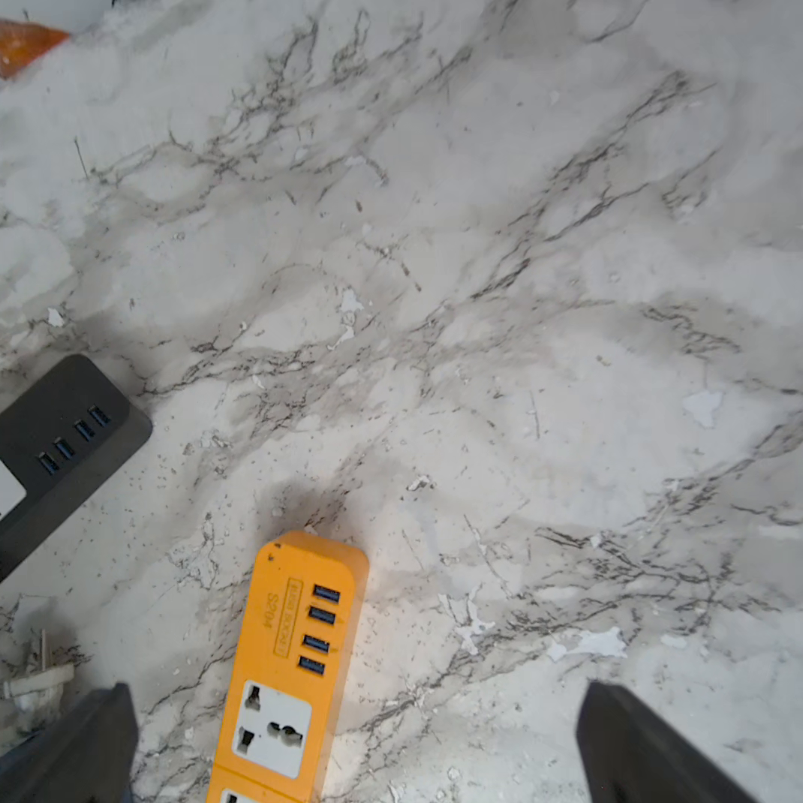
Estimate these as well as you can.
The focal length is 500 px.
side shift to align with the orange power strip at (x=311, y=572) (meters): 0.015 left
forward fingertip travel left to the orange power strip (meters): 0.116
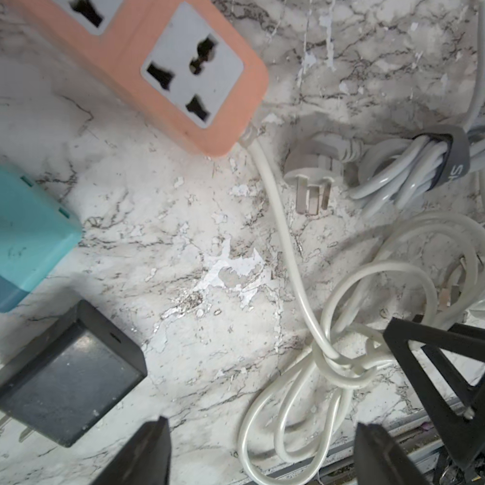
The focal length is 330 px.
side shift to align with the black adapter at (x=79, y=367) (meters): 0.086 left
forward fingertip travel left to the black adapter at (x=79, y=367) (meters): 0.054
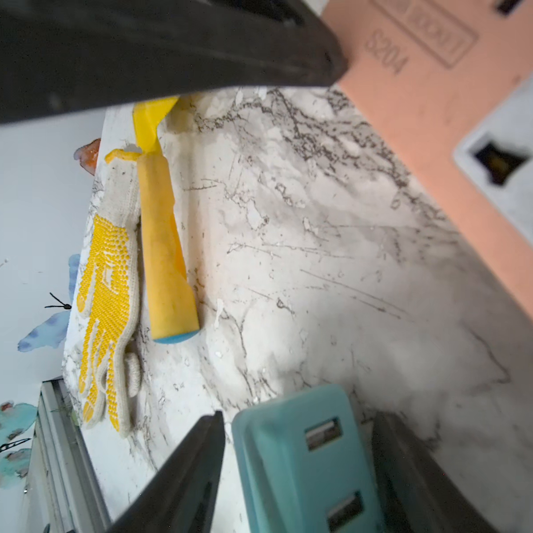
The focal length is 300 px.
side shift to align with the teal charger (meters): 0.004 right
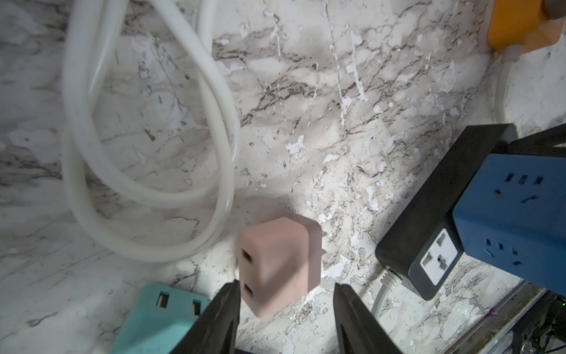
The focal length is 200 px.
side shift to align with the blue cube socket at (x=510, y=210) (meters): 0.145 right
